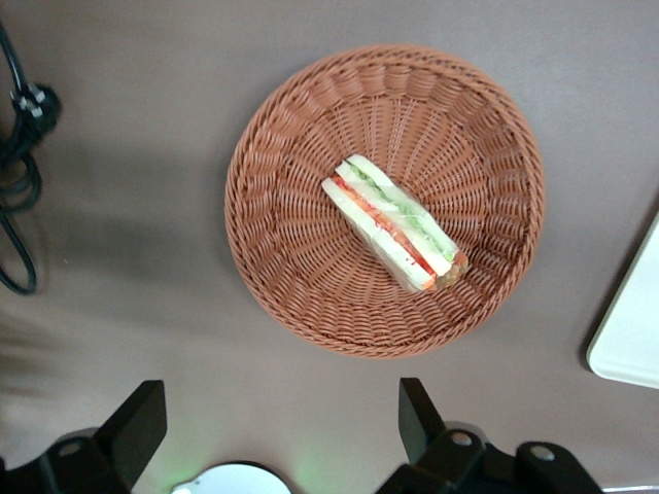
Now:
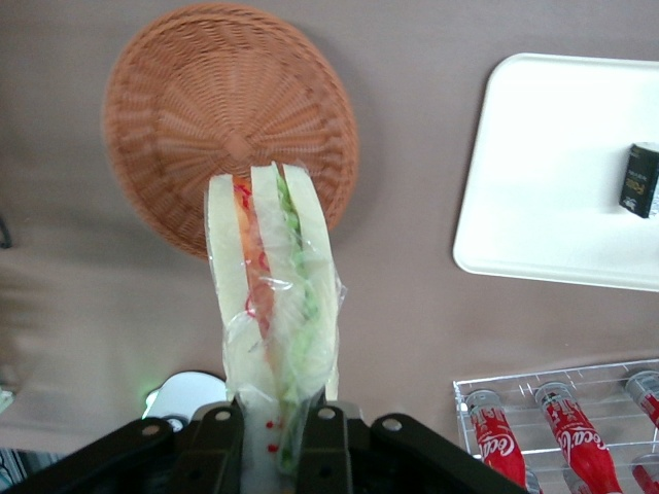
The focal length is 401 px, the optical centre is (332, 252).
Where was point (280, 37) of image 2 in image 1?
[489, 100]
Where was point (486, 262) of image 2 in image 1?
[617, 367]
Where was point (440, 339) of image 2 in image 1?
hidden
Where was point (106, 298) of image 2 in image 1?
[147, 367]
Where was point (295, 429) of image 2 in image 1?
moved
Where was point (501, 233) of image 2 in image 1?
[642, 337]
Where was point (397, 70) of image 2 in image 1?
[579, 153]
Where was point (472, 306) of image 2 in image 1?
[587, 410]
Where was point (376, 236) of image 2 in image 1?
[504, 327]
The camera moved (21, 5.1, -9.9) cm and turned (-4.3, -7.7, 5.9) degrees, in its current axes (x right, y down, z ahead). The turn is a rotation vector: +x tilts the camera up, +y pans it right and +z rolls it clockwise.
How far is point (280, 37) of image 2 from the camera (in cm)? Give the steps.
Same point in image 1: (489, 100)
Lens distortion: small
With the camera's turn undone = (489, 100) rotated by (4.3, 7.7, -5.9) degrees = (542, 33)
Shift in x = 542 - 280 = 262 px
Pixels from centre = 542 - 332 = 210 px
Depth = (focal length * move right - pixels from centre * move ahead) / shift = (401 * 21 - 210 * (-9.9)) / 262 = (8421 - (-2079)) / 262 = 10500 / 262 = 40.1 cm
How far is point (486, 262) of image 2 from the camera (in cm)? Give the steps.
Same point in image 1: (617, 367)
Lens distortion: small
With the camera's turn undone = (617, 367) rotated by (4.3, 7.7, -5.9) degrees = (712, 311)
Shift in x = 712 - 486 = 226 px
Pixels from centre = 712 - 332 = 380 px
Depth = (focal length * move right - pixels from centre * move ahead) / shift = (401 * 21 - 380 * (-9.9)) / 226 = (8421 - (-3762)) / 226 = 12183 / 226 = 53.9 cm
